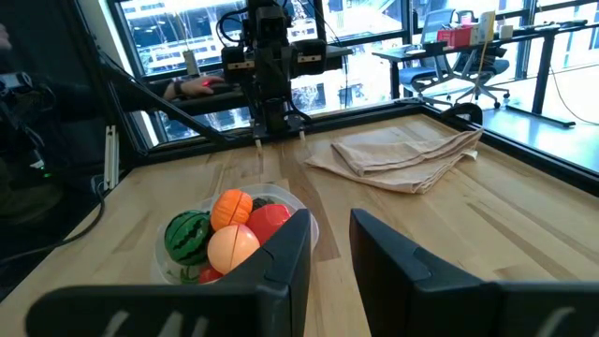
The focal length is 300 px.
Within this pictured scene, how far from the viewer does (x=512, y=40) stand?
8.001 ft

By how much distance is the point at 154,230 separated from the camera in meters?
0.441

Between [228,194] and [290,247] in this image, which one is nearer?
[290,247]

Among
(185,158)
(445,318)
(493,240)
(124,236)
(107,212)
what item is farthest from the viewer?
(185,158)

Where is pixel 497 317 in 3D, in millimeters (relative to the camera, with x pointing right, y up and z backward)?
(23, -18, -36)

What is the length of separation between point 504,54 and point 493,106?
58.8cm

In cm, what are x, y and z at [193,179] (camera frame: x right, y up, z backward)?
(-22.1, -1.7, -59.5)

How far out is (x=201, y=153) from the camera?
2.378 feet

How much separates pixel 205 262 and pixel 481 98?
12.866ft

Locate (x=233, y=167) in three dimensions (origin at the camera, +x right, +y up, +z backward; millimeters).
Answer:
(-150, 7, -627)

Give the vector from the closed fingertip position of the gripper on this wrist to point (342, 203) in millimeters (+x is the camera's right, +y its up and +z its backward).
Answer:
(41, -28, -324)

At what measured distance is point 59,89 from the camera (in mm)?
877

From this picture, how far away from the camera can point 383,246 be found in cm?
7.5

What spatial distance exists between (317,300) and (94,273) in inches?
11.15

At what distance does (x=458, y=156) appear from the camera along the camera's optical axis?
1.603 ft

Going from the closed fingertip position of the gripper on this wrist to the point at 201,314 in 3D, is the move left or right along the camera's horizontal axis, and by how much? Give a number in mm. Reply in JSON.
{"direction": "left", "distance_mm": 23}

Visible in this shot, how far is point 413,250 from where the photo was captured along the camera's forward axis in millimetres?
72

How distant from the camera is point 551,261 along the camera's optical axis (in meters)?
0.282

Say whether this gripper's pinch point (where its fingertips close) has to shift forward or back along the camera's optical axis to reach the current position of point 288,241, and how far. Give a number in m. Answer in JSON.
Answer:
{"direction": "back", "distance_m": 0.031}

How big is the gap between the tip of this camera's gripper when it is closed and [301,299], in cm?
3.5

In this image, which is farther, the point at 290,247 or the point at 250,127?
the point at 250,127

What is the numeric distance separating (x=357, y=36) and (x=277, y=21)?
129.41 inches

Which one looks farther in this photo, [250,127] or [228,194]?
[250,127]

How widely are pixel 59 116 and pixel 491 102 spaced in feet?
12.846

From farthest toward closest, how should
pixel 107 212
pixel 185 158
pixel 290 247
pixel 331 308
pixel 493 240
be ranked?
pixel 185 158 > pixel 107 212 > pixel 493 240 > pixel 331 308 > pixel 290 247

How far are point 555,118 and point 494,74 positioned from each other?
802 mm

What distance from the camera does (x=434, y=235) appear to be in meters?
0.341
